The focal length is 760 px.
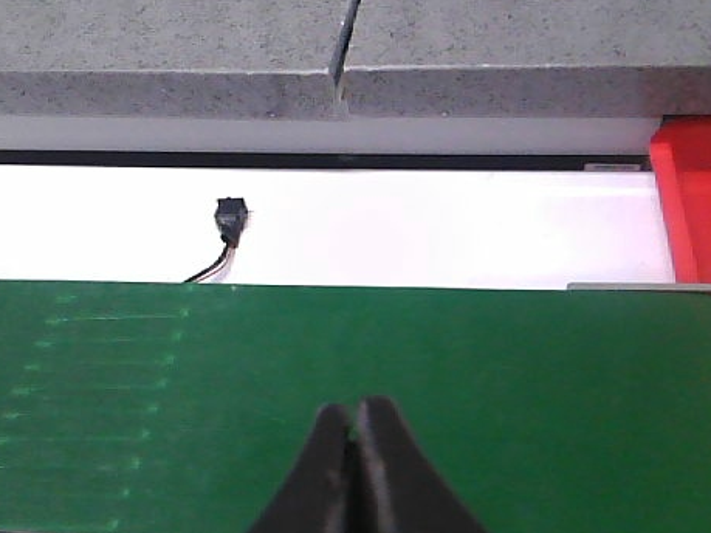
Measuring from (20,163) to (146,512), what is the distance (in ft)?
1.313

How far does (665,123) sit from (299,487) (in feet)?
1.626

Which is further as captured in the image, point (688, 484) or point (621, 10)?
point (621, 10)

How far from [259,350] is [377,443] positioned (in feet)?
0.987

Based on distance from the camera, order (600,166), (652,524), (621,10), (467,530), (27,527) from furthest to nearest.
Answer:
(600,166)
(621,10)
(27,527)
(652,524)
(467,530)

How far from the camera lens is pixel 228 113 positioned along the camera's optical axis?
0.550 metres

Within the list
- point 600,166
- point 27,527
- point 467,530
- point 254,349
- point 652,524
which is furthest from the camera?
point 600,166

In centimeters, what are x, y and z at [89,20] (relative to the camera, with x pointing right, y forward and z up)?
(-20.5, 58.6, 18.9)

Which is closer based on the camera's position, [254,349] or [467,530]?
[467,530]

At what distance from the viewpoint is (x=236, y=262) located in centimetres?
53.2

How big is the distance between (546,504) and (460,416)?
0.054 m

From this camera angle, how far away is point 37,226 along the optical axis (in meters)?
0.580

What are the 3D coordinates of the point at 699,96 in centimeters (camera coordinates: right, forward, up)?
(21.9, 49.0, 10.8)

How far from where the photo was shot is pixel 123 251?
0.552 metres

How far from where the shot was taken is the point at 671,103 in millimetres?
496

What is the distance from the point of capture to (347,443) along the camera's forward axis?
97 millimetres

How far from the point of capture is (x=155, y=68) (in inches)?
20.95

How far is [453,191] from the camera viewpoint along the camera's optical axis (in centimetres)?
55.7

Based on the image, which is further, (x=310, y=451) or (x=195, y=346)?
(x=195, y=346)

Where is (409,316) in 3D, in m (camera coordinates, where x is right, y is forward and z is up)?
(0.028, 0.396, -0.026)

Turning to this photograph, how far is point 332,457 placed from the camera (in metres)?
0.093

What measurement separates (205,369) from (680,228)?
0.972ft

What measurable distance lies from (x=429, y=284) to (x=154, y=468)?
0.220 metres
